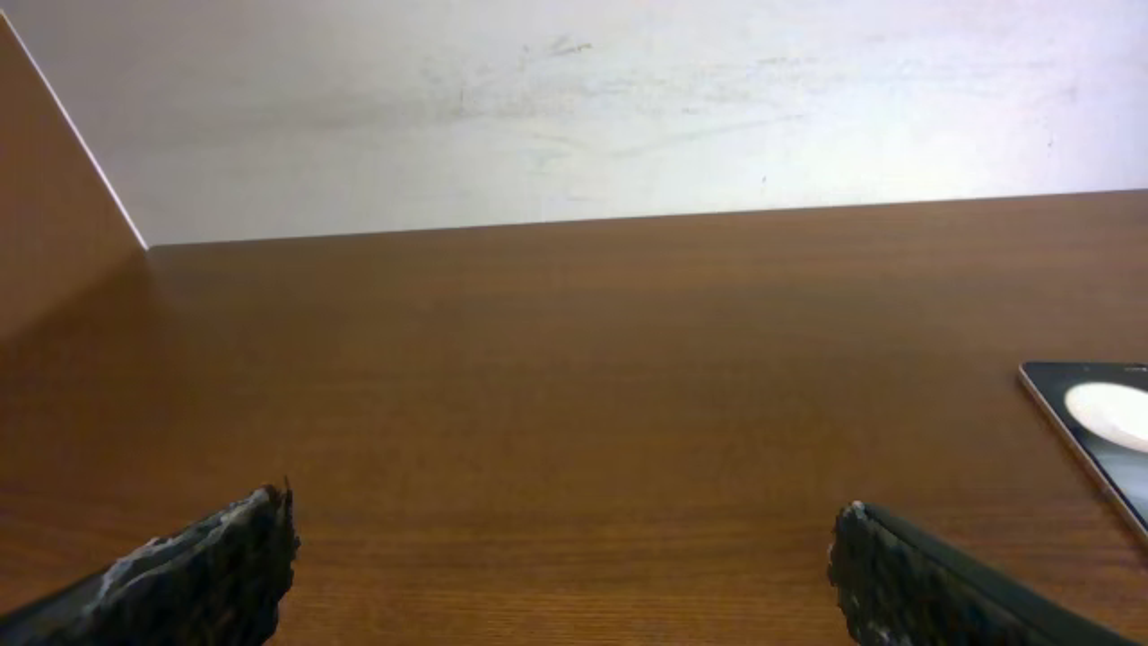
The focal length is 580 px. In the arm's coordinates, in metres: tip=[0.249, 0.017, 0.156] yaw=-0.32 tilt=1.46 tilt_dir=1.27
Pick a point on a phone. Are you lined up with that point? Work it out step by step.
Phone: pixel (1089, 395)
Going straight down, the gripper lands: below the picture
Error right in the picture ≈ 0.283 m
Error up in the picture ≈ 0.201 m
Picture right, in the arm's axes = (cos(yaw), sin(yaw)) = (cos(-0.32), sin(-0.32)) = (0.949, -0.315)
Picture up, in the arm's axes = (-sin(yaw), cos(yaw)) = (0.315, 0.949)
Move = error right × picture right + error up × picture up = 0.283 × (0.949, -0.315) + 0.201 × (0.315, 0.949) = (0.332, 0.102) m
Target = tip + move = (0.249, 0.017) + (0.332, 0.102) = (0.581, 0.119) m
Distance to move = √(0.332² + 0.102²) = 0.347 m
Lined up (within 0.02 m)? 0.347 ≥ 0.02, so no
